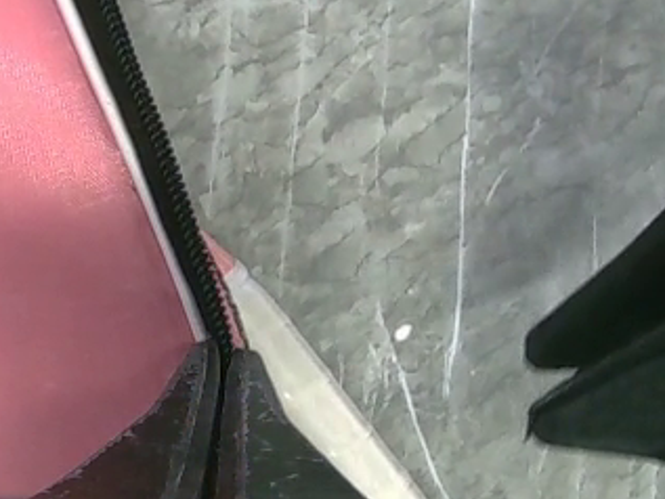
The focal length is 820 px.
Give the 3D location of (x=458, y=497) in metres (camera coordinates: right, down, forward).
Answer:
(0.048, 0.096, 0.320)

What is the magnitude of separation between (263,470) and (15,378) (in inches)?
5.08

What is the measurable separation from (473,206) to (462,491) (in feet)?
0.363

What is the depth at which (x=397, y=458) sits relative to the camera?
0.304 m

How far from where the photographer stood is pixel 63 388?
198 mm

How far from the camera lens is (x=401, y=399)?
30.5 centimetres

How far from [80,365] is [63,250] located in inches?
1.14

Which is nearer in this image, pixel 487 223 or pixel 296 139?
pixel 296 139

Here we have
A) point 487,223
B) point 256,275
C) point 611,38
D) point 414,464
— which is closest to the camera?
point 256,275

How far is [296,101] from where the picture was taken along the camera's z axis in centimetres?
28.1

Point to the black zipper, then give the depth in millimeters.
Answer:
(97, 34), 182 millimeters

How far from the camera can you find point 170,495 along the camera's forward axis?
0.080 metres

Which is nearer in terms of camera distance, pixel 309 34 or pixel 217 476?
pixel 217 476

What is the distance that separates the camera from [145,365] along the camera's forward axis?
200 mm

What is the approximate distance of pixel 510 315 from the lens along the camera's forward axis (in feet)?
1.100

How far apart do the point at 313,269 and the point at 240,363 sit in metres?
0.153

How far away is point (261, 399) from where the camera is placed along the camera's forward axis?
11.3cm

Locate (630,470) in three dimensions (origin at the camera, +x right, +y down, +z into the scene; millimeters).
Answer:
(133, 99, 376)
